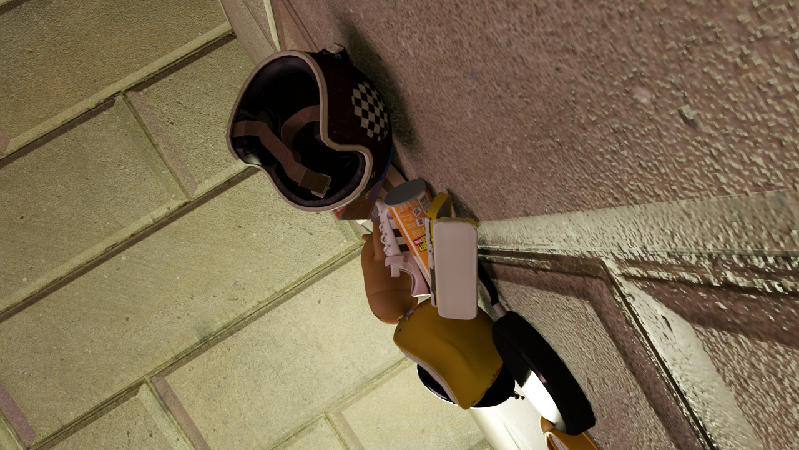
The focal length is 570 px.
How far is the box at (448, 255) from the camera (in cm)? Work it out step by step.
Endpoints: (449, 194), (449, 319)
True span ≈ 18.6 cm
Apparent span = 319 − 194 = 125 px
Distance = focal length × true span / apparent span = 570 × 18.6 / 125 = 84.8 cm
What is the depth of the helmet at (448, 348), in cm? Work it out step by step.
Endpoints: (417, 305), (493, 382)
True span ≈ 20.2 cm
Apparent span = √((493 − 417)² + (382 − 305)²) = 108 px
Distance = focal length × true span / apparent span = 570 × 20.2 / 108 = 106.6 cm
